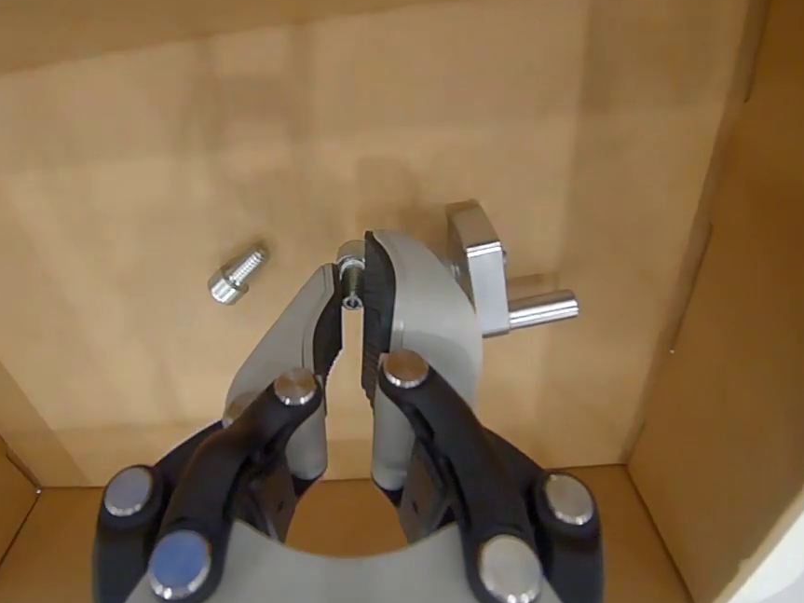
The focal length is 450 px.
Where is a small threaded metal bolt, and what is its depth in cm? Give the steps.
Location: (227, 285)
Edge pixels: (213, 297), (267, 251)
Apparent span = sqrt((267 - 213)**2 + (297 - 251)**2) = 71 px
Physical span ~ 2.4 cm
Depth = focal length * physical span / apparent span = 450 * 2.4 / 71 = 15.2 cm
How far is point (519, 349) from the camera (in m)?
0.172
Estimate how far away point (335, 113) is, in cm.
13.0
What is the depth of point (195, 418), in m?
0.197
